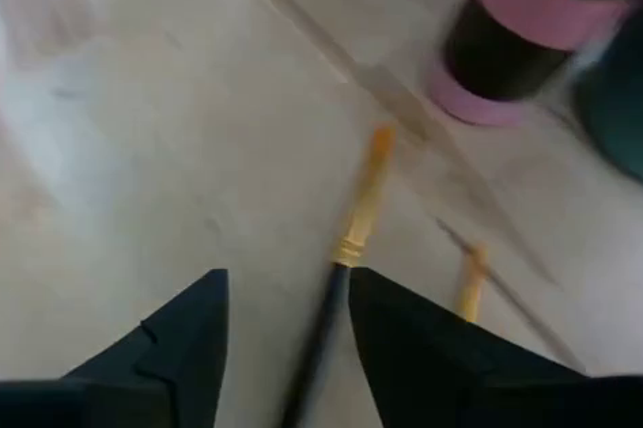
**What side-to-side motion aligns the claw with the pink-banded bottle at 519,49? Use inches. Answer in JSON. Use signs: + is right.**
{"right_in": 2.1}

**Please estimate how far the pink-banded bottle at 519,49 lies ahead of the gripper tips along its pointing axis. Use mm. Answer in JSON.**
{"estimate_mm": 20}

